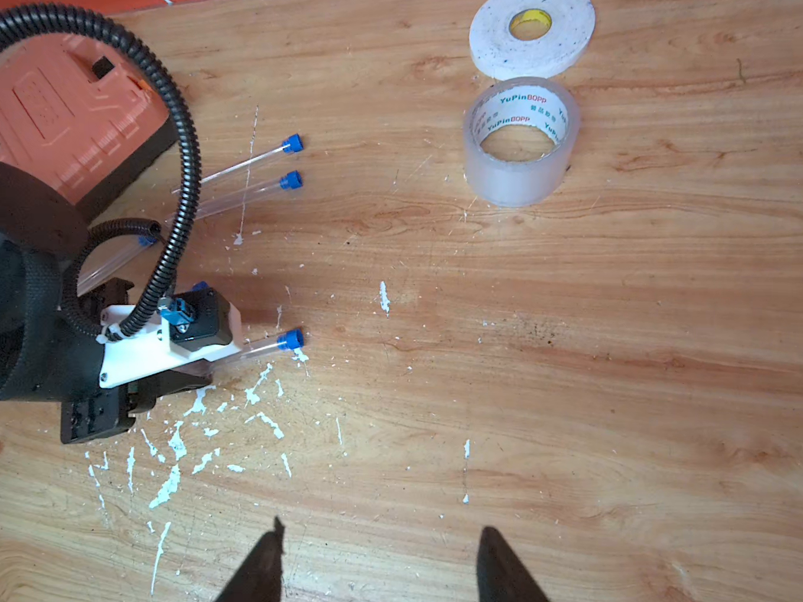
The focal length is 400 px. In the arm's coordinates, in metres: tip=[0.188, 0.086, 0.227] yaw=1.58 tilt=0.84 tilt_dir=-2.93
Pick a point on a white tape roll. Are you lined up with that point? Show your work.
White tape roll: pixel (525, 101)
Where the gripper would land if lowered straight down: (446, 507)
Gap right in the picture ~ 0.088 m
Gap up in the picture ~ 0.318 m
Picture right, in the arm's axes = (cos(yaw), sin(yaw)) = (cos(1.58), sin(1.58)) = (-0.009, 1.000)
Picture up, in the arm's axes = (-sin(yaw), cos(yaw)) = (-1.000, -0.009)
Move = gap right * picture right + gap up * picture up = 0.088 * (-0.009, 1.000) + 0.318 * (-1.000, -0.009) = (-0.319, 0.085) m
Target = tip + move = (0.188, 0.086) + (-0.319, 0.085) = (-0.131, 0.171) m
Distance to move = sqrt((-0.319)**2 + 0.085**2) = 0.330 m
Lined up (within 0.02 m)? 0.330 >= 0.02, so no
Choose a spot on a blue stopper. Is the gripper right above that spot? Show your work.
Blue stopper: pixel (289, 339)
Where the gripper would land if lowered straight down: (446, 507)
Gap right in the picture ~ -0.133 m
Gap up in the picture ~ 0.126 m
Picture right, in the arm's axes = (cos(yaw), sin(yaw)) = (cos(1.58), sin(1.58)) = (-0.009, 1.000)
Picture up, in the arm's axes = (-sin(yaw), cos(yaw)) = (-1.000, -0.009)
Move = gap right * picture right + gap up * picture up = -0.133 * (-0.009, 1.000) + 0.126 * (-1.000, -0.009) = (-0.125, -0.134) m
Target = tip + move = (0.188, 0.086) + (-0.125, -0.134) = (0.063, -0.048) m
Distance to move = sqrt((-0.125)**2 + (-0.134)**2) = 0.183 m
Lined up (within 0.02 m)? 0.183 >= 0.02, so no
